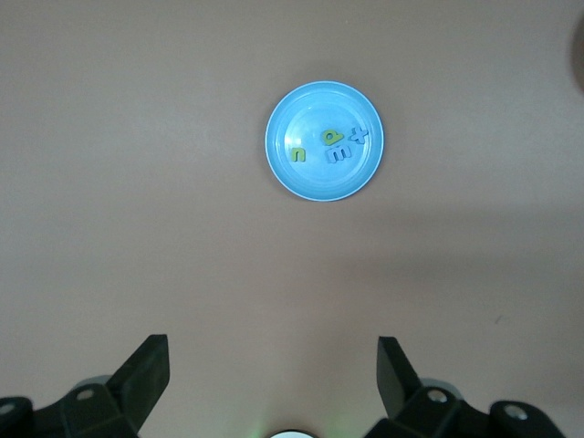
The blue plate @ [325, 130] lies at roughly 60.4 cm from the camera.
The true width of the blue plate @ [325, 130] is 19.7 cm.
